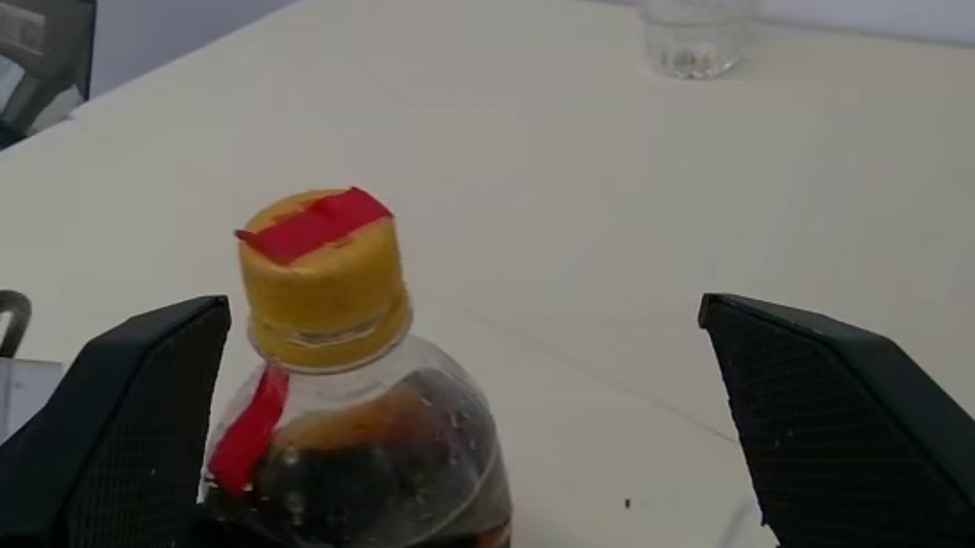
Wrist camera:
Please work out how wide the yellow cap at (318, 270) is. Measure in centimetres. 2.7
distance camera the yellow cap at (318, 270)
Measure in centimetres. 11.1
